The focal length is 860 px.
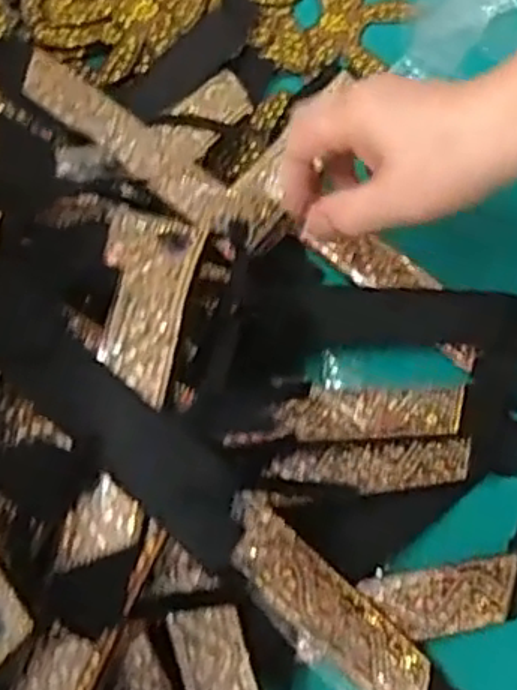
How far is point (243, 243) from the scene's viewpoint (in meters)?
0.434

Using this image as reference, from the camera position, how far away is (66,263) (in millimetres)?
361

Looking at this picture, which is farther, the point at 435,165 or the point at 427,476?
the point at 427,476

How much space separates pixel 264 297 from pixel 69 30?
210 millimetres

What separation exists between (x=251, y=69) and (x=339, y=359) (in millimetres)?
183

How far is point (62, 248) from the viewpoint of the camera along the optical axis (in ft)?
1.189

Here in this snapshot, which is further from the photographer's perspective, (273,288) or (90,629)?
(273,288)

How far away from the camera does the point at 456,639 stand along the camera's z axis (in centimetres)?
43.9

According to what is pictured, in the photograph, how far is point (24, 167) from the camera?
36.1 centimetres

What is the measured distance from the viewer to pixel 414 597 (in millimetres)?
424

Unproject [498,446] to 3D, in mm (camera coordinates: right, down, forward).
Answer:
(122, 50, 447)

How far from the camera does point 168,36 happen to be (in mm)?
500

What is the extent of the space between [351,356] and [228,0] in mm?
229

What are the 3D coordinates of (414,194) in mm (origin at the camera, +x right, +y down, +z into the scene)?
(66, -63, 356)

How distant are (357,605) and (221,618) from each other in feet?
0.208

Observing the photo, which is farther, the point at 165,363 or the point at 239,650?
the point at 239,650

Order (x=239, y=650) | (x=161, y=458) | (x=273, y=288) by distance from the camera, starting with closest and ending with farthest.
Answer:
(x=161, y=458), (x=239, y=650), (x=273, y=288)

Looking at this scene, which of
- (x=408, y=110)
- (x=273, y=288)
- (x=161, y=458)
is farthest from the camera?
(x=273, y=288)

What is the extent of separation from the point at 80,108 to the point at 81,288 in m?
0.107

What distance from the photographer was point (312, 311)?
46.0 centimetres

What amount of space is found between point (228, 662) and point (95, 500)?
11.2 cm

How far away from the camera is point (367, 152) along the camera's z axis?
365 mm

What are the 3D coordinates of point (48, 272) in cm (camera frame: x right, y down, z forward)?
(-8.7, -3.1, 35.6)
